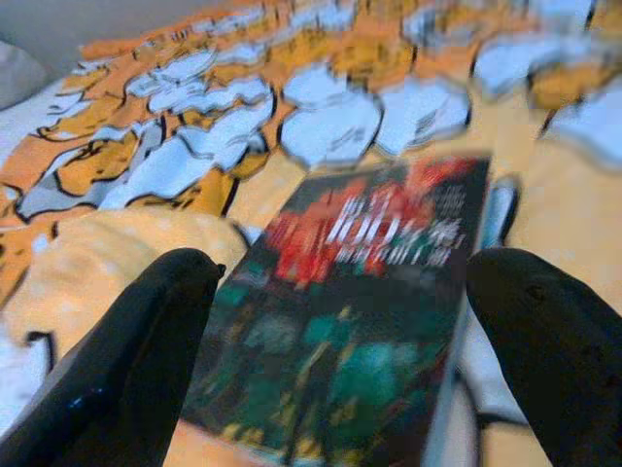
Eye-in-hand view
The surface at (533, 303) lies at roughly 75 mm from the camera.
From the surface at (516, 153) to the surface at (142, 83) it is 624 mm.
Seen from the camera, the surface at (142, 83) lies further off than the surface at (196, 430) by about 511 mm.
The estimated depth of the surface at (394, 24) from the camera is 571 mm.
Weighing the surface at (516, 153) against the surface at (23, 102) for camera distance, the nearer is the surface at (516, 153).
From where the picture was taken, the surface at (524, 58) is about 376 mm away.
